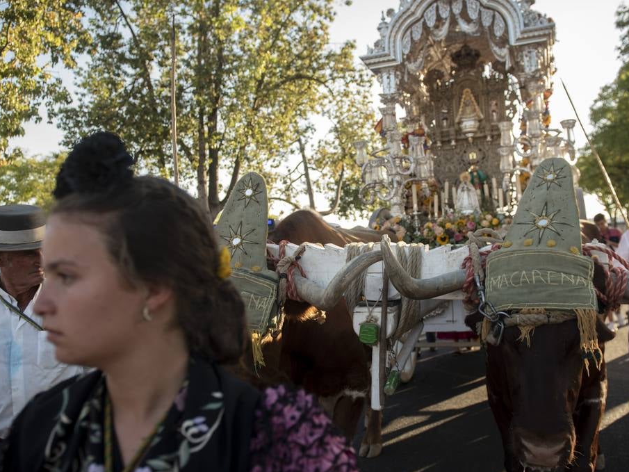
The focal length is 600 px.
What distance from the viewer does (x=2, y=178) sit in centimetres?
3423

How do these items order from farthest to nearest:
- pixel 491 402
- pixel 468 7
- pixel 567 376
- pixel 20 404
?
1. pixel 468 7
2. pixel 491 402
3. pixel 567 376
4. pixel 20 404

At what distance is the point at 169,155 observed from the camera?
1715cm

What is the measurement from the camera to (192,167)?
17.4m

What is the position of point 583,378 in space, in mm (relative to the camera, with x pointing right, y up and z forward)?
(1546, -819, 3426)

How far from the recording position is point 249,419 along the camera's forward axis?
1.31 meters

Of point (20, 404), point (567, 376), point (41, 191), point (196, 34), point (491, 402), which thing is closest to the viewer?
point (20, 404)

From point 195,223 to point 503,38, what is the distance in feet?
26.2

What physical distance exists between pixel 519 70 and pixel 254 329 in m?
6.50

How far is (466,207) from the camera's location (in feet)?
25.7

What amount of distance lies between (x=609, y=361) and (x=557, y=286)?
666 centimetres

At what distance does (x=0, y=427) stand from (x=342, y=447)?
1.97m

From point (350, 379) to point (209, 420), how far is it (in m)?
3.21

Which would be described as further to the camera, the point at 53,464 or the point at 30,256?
the point at 30,256

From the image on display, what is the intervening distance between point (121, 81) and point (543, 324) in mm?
15910

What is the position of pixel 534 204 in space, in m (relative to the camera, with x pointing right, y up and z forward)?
(1.30, 0.19, 3.55)

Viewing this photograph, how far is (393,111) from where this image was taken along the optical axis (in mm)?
8770

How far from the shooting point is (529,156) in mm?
7898

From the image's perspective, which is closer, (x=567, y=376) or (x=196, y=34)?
(x=567, y=376)

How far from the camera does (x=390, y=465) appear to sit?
17.1 ft

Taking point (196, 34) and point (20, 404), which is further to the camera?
point (196, 34)

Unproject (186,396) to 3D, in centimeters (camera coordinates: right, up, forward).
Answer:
(-28, -35, 132)

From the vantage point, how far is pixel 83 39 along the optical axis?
49.2 ft
